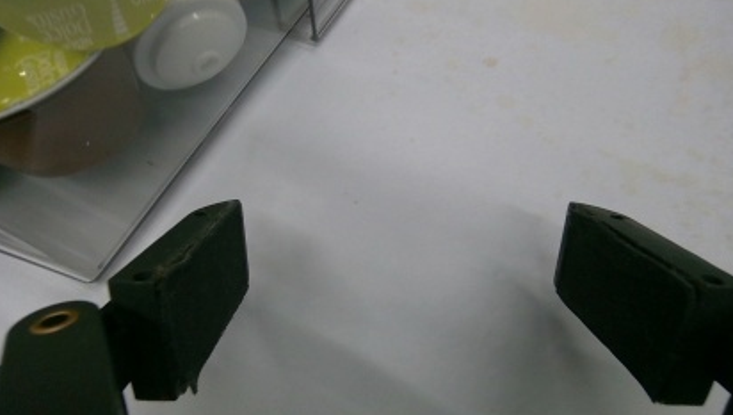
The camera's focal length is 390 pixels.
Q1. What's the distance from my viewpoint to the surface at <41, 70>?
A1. 7.9 cm from the camera.

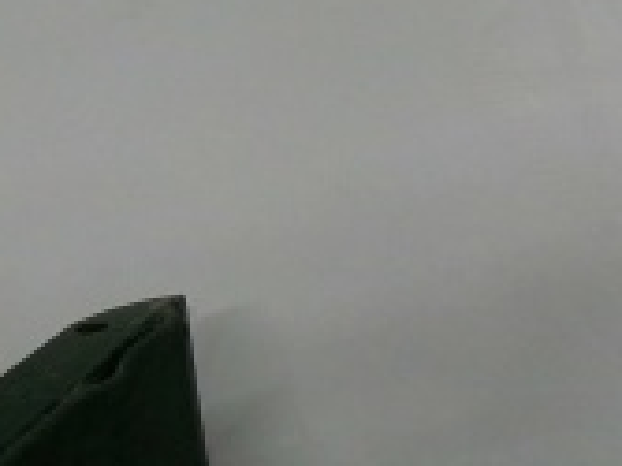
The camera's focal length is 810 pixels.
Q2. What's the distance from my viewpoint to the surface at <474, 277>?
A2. 13.9 cm from the camera.

